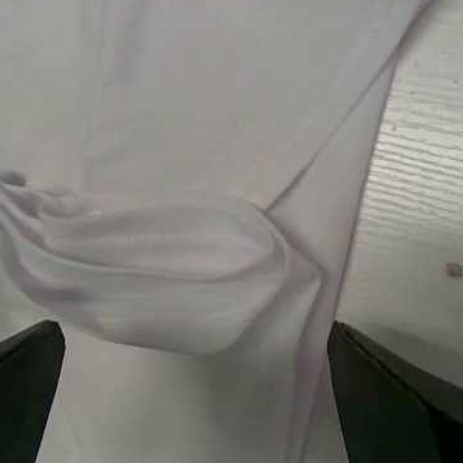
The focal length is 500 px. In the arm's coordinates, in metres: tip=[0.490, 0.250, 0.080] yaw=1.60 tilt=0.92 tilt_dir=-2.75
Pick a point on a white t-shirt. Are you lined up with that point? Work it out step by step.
White t-shirt: pixel (192, 109)
Spot straight below the gripper: (264, 313)
Error right in the picture ~ -0.033 m
Error up in the picture ~ 0.085 m
Picture right, in the arm's axes = (cos(yaw), sin(yaw)) = (cos(1.60), sin(1.60)) = (-0.029, 1.000)
Picture up, in the arm's axes = (-sin(yaw), cos(yaw)) = (-1.000, -0.029)
Move = error right * picture right + error up * picture up = -0.033 * (-0.029, 1.000) + 0.085 * (-1.000, -0.029) = (-0.084, -0.035) m
Target = tip + move = (0.490, 0.250) + (-0.084, -0.035) = (0.406, 0.215) m
Distance to move = sqrt((-0.084)**2 + (-0.035)**2) = 0.091 m
Lined up (within 0.02 m)? 0.091 >= 0.02, so no
